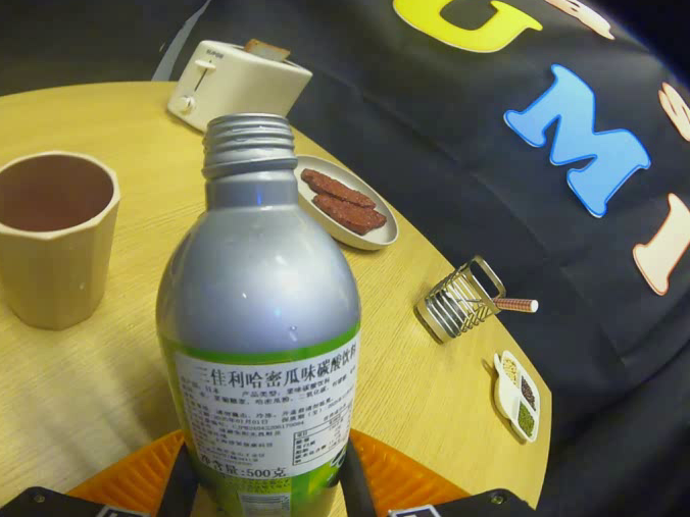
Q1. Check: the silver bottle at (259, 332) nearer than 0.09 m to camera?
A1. Yes.

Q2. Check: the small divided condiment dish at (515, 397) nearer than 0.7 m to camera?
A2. Yes.

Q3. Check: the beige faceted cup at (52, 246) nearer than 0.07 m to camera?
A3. No.

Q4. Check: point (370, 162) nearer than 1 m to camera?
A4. Yes.

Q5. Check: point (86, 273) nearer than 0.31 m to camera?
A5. Yes.

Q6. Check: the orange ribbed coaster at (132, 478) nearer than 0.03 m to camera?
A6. No.

